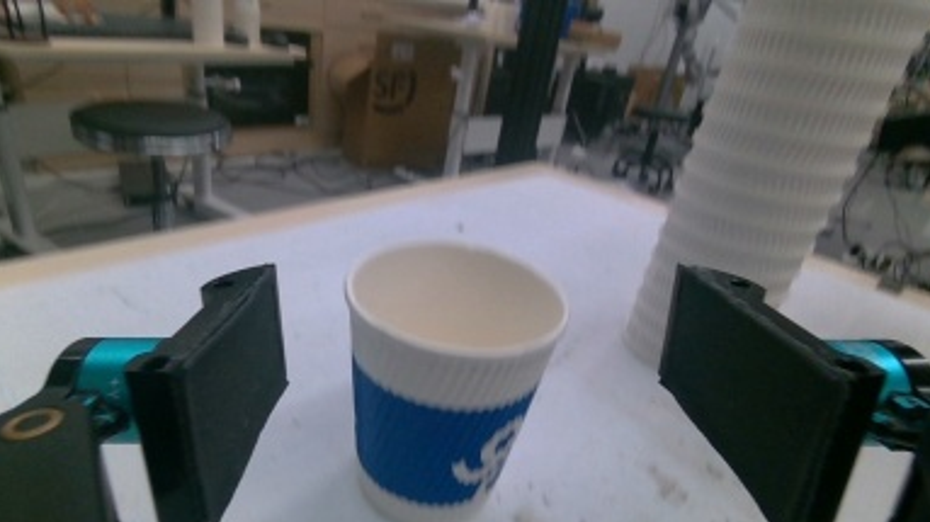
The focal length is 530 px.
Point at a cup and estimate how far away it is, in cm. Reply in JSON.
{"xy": [455, 384], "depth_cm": 15.7}
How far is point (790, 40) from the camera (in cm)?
23.8
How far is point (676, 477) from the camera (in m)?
0.247
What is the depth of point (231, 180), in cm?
231.2
